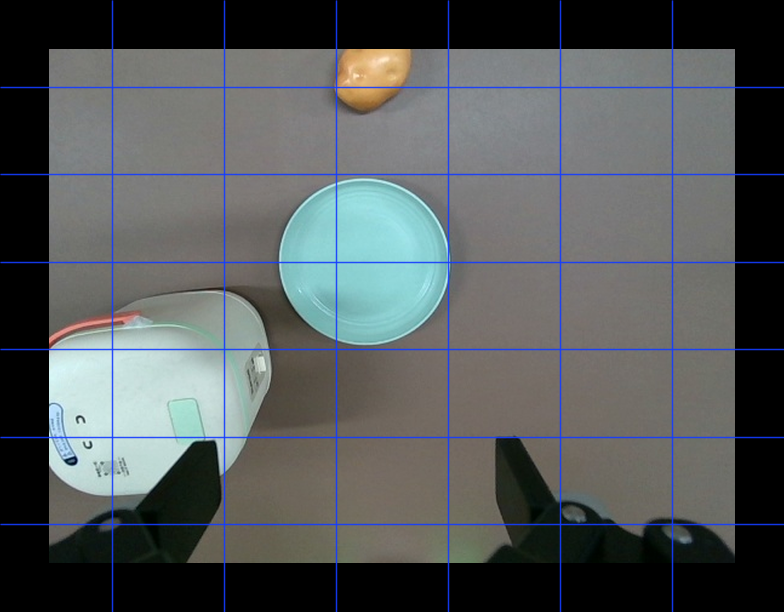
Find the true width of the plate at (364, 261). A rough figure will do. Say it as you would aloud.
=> Two hundred one millimetres.
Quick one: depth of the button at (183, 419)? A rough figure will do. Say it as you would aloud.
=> Four hundred fifteen millimetres.
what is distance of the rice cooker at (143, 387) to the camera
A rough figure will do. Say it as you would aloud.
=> Four hundred eight millimetres.
